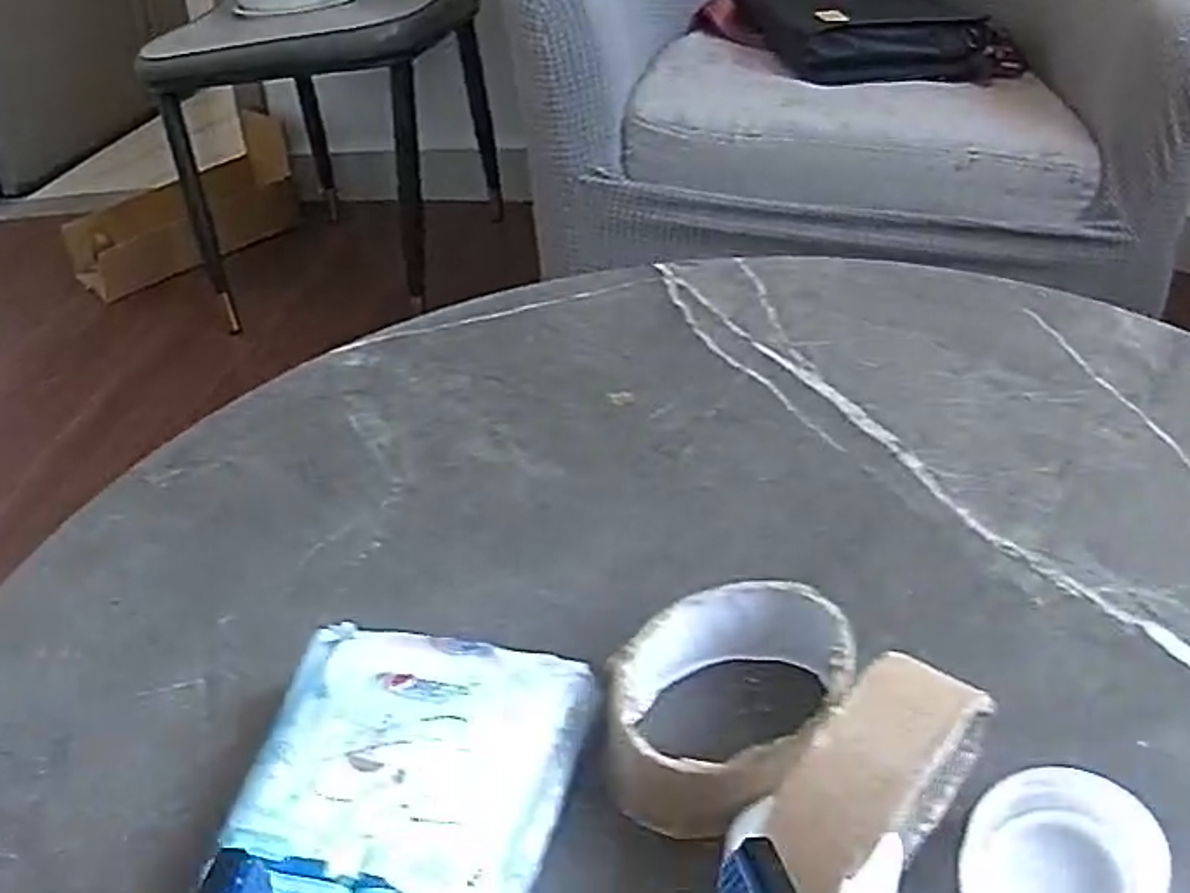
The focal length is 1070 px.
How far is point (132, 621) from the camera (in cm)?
26.2
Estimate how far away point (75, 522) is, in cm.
29.7
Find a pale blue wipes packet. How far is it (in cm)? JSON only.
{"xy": [403, 798], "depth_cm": 18.7}
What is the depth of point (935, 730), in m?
0.163
